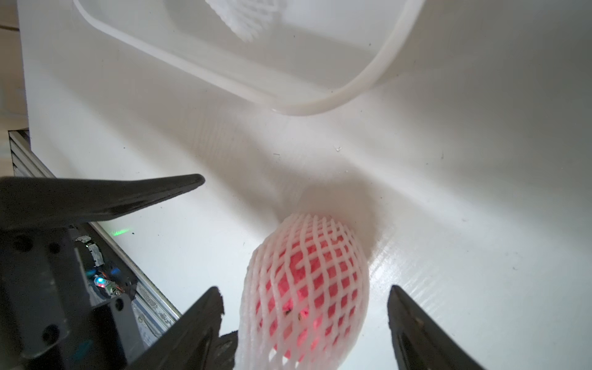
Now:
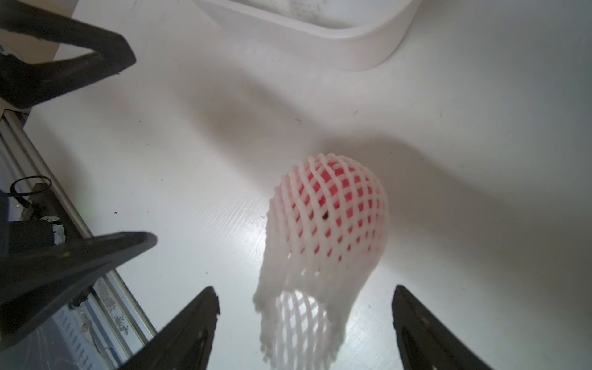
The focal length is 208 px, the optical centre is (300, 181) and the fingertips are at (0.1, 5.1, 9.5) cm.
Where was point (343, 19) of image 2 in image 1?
[312, 29]
